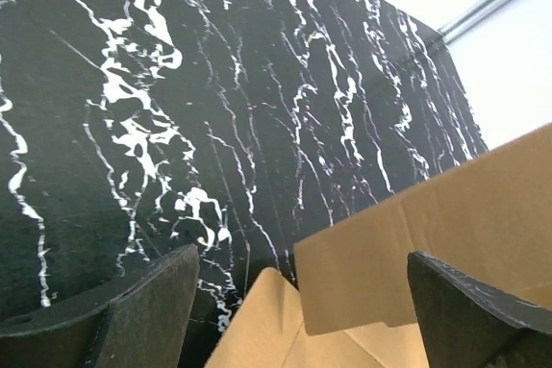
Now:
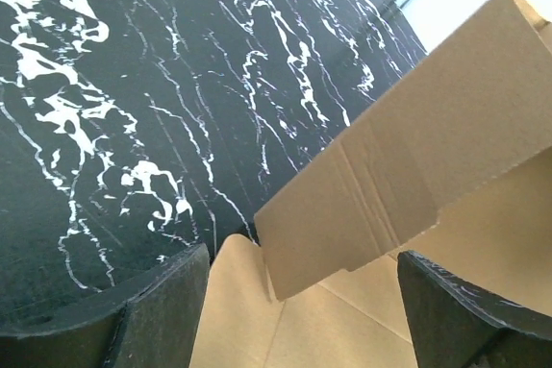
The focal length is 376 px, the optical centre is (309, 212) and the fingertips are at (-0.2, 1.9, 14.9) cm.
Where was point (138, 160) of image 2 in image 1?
[191, 187]
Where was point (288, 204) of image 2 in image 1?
[332, 245]
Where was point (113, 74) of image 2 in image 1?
[180, 101]
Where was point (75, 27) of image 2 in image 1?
[154, 53]
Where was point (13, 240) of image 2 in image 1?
[83, 254]
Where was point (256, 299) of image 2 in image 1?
[276, 331]
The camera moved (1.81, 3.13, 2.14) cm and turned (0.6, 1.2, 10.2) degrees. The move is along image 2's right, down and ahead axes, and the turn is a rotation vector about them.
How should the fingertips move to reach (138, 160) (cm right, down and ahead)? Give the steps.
In image 1: (191, 187)
Lens distortion: small
With the camera's turn undone = (191, 187) rotated by (-0.6, -1.2, -10.2) degrees = (180, 213)
Disparity in y = 213 − 160 = 53 px
Pixels from centre = 213 − 212 = 1 px
Depth = (focal length × move down − pixels from centre × move ahead) / disparity = (376 × 3.13 − 1 × 2.14) / 53 = (1176.88 − 2.14) / 53 = 1174.74 / 53 = 22.2 cm
Right of the camera = (x − centre x) × depth / focal length = (138 − 309) × 22.2 / 376 = -10.1 cm
Down from the camera = (y − centre y) × depth / focal length = (160 − 212) × 22.2 / 376 = -3.1 cm
From the fingertips = (right, down, depth) − fingertips = (-10.1, -3.1, 22.2) − (-0.2, 1.9, 14.9) = (-9.9, -5.0, 7.3) cm
Between the fingers? no
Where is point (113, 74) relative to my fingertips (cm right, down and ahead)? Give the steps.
In image 1: (180, 101)
Lens distortion: small
With the camera's turn undone = (180, 101) rotated by (-0.6, -1.2, -10.2) degrees = (154, 130)
Disparity in y = 130 − 74 = 56 px
Pixels from centre = 130 − 212 = -82 px
Depth = (focal length × move down − pixels from centre × move ahead) / disparity = (376 × 3.13 − (-82) × 2.14) / 56 = (1176.88 − (-175.48)) / 56 = 1352.36 / 56 = 24.1 cm
Right of the camera ≈ -12.7 cm
Down from the camera ≈ -8.9 cm
From the fingertips = (right, down, depth) − fingertips = (-12.7, -8.9, 24.1) − (-0.2, 1.9, 14.9) = (-12.5, -10.8, 9.2) cm
Between the fingers? no
